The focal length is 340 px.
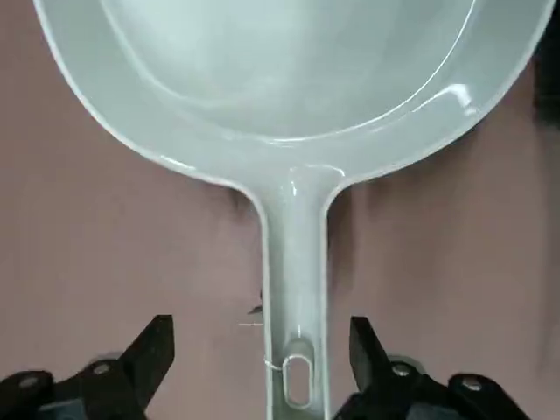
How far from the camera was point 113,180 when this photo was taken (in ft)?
0.703

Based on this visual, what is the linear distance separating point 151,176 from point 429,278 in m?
0.191

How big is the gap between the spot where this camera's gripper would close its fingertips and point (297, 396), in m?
0.053

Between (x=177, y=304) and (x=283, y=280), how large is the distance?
122mm

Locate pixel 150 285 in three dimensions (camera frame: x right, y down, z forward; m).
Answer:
(-0.092, 0.050, 0.238)

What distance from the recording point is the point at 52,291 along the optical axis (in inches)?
9.65

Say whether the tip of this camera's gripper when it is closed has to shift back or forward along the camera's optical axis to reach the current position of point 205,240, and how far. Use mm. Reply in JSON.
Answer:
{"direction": "forward", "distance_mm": 68}

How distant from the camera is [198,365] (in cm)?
25.9

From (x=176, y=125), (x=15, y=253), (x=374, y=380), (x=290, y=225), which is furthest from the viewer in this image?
(x=15, y=253)

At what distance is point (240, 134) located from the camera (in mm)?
185

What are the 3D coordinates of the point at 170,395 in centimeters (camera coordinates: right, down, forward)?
(-9.0, 14.5, 27.2)

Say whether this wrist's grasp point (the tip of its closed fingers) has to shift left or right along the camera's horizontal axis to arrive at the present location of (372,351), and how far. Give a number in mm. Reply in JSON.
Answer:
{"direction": "right", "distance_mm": 38}

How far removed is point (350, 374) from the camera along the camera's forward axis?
9.96 inches

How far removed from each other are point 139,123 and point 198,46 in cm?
5.7

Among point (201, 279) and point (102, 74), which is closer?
point (102, 74)

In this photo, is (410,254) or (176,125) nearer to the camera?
(176,125)

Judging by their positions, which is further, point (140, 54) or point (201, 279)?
point (201, 279)

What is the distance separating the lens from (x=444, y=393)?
96 millimetres

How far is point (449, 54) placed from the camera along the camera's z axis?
0.543ft

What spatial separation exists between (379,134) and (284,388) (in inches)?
5.05

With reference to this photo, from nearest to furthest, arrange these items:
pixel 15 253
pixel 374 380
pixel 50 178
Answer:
pixel 374 380 < pixel 50 178 < pixel 15 253

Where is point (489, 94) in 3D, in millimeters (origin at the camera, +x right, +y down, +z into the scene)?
(84, -49, 136)

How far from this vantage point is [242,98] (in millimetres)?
187

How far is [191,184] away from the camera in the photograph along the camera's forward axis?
0.211 meters

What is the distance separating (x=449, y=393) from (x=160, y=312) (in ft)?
0.666

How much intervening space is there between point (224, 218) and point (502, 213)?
0.172 meters

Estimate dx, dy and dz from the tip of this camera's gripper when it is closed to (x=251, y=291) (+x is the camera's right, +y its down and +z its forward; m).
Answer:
(-0.012, 0.002, 0.078)
